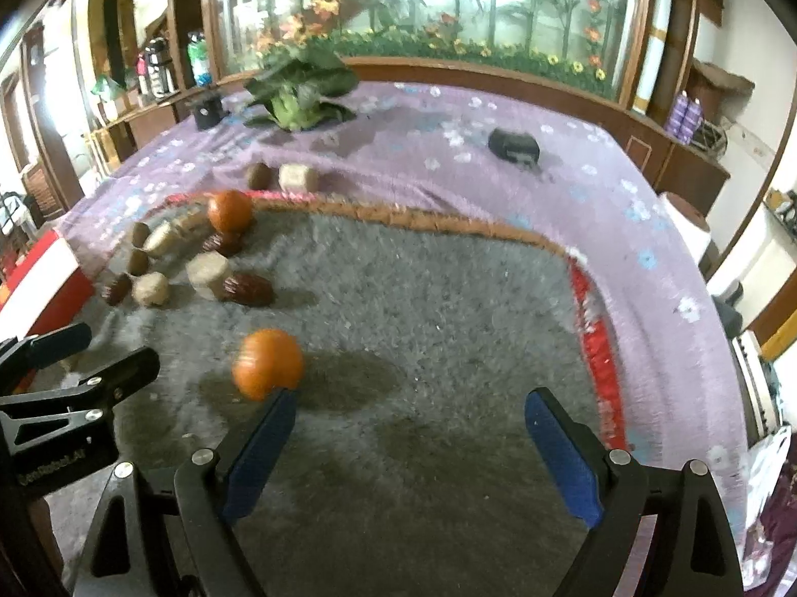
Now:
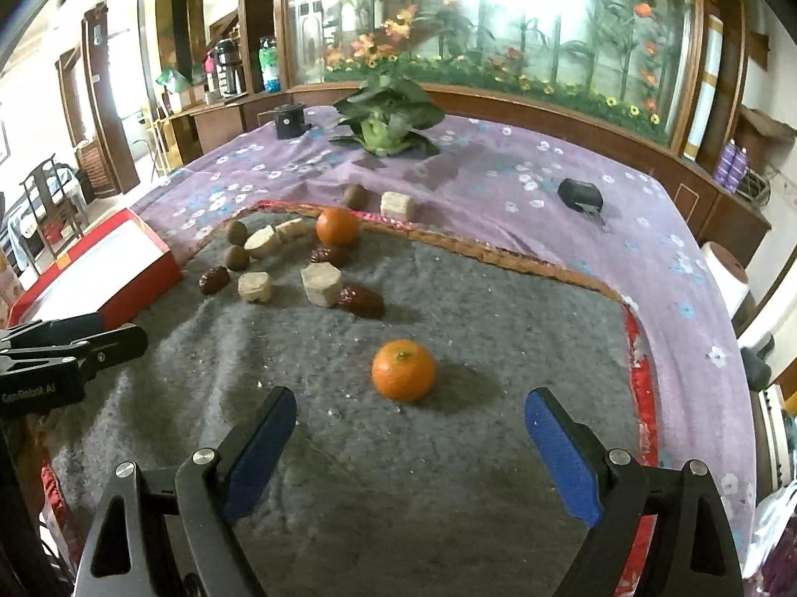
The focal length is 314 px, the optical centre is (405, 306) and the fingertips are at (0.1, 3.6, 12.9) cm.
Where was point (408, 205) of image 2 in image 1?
[308, 175]
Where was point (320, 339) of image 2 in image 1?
[210, 338]
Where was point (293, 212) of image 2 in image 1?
[194, 203]
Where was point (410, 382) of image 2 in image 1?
[272, 378]
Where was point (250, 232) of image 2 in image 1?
[151, 232]
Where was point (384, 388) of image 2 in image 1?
[247, 388]
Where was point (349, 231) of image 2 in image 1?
[242, 214]
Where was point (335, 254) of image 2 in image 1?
[227, 241]
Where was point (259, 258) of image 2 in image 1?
[158, 258]
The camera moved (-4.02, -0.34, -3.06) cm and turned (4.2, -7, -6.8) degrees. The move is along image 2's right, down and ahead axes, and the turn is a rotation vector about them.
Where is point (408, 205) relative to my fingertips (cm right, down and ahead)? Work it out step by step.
Same point in image 1: (308, 175)
Lens distortion: too large to triangulate
Estimated depth ≈ 27.5 cm
Right of the camera ≈ 0.3 cm
Down from the camera ≈ -9.3 cm
From the fingertips = (right, down, depth) − fingertips = (0.3, -9.3, 27.5) − (0.1, 3.6, 12.9) = (0.2, -12.9, 14.6) cm
Between the fingers? no
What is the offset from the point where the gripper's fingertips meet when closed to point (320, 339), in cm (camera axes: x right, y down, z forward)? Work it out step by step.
Same point in image 1: (210, 338)
Lens distortion: too large to triangulate
Estimated depth ≈ 19.8 cm
Right of the camera = (x − centre x) × depth ÷ focal length = (320 − 405) × 19.8 ÷ 314 = -5.4 cm
Down from the camera = (y − centre y) × depth ÷ focal length = (339 − 306) × 19.8 ÷ 314 = 2.1 cm
From the fingertips = (right, down, depth) − fingertips = (-5.4, 2.1, 19.8) − (0.1, 3.6, 12.9) = (-5.5, -1.5, 6.9) cm
Between the fingers? no
